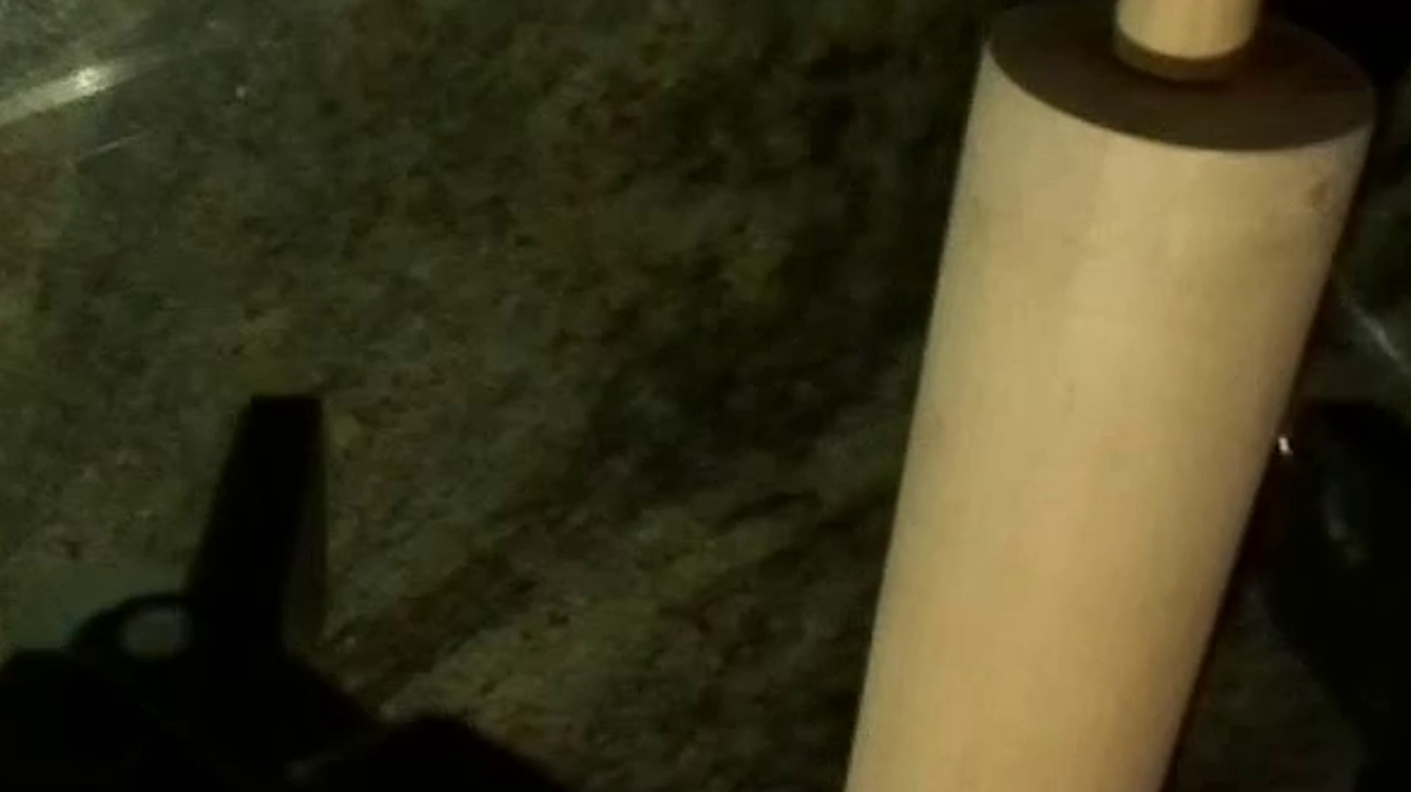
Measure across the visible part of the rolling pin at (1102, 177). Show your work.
True span ≈ 6.0 cm
Opposite edges: (964, 147), (1340, 231)
Apparent span = √((1340 − 964)² + (231 − 147)²) = 385 px
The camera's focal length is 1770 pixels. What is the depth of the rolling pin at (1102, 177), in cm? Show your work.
Depth = focal length × true span / apparent span = 1770 × 6.0 / 385 = 27.6 cm
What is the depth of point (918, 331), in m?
0.37
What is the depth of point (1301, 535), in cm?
15.6
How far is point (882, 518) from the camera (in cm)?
39.8
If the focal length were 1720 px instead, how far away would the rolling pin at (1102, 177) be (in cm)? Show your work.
Depth = focal length × true span / apparent span = 1720 × 6.0 / 385 = 26.8 cm
